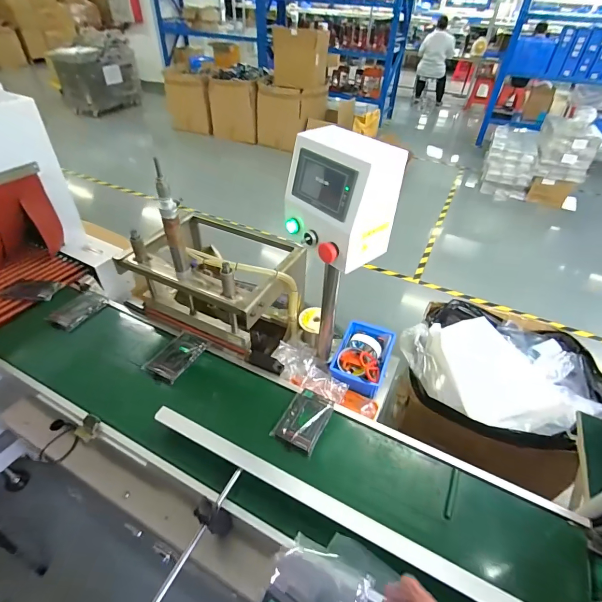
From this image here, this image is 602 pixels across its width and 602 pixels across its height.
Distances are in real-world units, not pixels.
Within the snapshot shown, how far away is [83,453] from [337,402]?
57.9 cm

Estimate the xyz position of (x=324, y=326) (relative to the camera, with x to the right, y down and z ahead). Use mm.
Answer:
(59, 64, 894)

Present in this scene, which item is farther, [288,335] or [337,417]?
[288,335]

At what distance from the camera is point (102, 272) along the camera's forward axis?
1205 millimetres

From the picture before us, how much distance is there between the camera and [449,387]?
112.1 centimetres

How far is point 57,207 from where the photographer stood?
1.109 meters

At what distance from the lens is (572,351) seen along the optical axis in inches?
47.26

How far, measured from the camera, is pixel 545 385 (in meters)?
1.100

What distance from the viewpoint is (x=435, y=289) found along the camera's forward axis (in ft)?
7.549

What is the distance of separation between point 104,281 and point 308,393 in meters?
0.860

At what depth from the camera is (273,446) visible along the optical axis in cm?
72.8

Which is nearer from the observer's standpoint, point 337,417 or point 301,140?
point 301,140

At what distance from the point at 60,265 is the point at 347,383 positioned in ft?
3.143

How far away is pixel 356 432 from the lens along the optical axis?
749 mm

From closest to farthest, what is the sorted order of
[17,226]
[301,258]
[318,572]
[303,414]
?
[318,572] → [303,414] → [301,258] → [17,226]

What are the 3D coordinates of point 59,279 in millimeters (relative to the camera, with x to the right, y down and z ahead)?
(-737, -67, 1086)

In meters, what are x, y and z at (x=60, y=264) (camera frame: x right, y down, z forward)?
(-0.760, -0.115, 1.125)

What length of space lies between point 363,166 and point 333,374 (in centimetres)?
52.2

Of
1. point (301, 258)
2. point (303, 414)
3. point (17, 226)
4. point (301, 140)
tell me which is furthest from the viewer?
point (17, 226)

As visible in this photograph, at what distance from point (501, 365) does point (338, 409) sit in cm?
71.0

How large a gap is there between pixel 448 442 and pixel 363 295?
1.546 metres

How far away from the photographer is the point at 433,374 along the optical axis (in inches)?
44.04

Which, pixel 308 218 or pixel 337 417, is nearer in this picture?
pixel 308 218
